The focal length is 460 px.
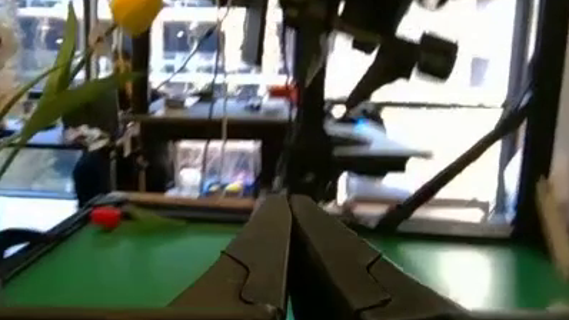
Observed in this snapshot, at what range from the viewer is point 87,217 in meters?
0.750

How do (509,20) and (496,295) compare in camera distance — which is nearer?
(496,295)

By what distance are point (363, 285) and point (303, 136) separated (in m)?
0.675

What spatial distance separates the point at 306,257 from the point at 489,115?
395.6cm

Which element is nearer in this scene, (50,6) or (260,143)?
(260,143)

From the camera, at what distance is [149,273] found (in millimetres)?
594

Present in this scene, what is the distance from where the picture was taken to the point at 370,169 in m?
1.188

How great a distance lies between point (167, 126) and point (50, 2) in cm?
273.8

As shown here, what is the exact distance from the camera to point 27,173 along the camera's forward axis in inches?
129.30

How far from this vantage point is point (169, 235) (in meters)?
0.724

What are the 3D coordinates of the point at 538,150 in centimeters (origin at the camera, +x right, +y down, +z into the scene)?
(39.1, -1.5, 74.9)

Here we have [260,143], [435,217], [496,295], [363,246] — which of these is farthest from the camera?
[260,143]

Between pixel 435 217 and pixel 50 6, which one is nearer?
pixel 435 217

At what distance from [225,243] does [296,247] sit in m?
0.641

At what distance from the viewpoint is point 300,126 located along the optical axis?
737mm

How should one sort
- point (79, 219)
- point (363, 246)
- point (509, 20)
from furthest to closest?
point (509, 20) → point (79, 219) → point (363, 246)

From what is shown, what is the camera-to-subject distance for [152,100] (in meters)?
1.295

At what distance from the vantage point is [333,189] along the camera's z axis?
798 mm

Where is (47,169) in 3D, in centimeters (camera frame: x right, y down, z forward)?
(-174.5, 7.1, 327.9)

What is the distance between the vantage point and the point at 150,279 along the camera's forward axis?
1.891 feet

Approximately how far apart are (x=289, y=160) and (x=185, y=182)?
2293 mm

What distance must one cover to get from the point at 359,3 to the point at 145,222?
0.497 meters

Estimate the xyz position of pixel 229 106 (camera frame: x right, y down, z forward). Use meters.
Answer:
(-0.158, -0.152, 1.298)
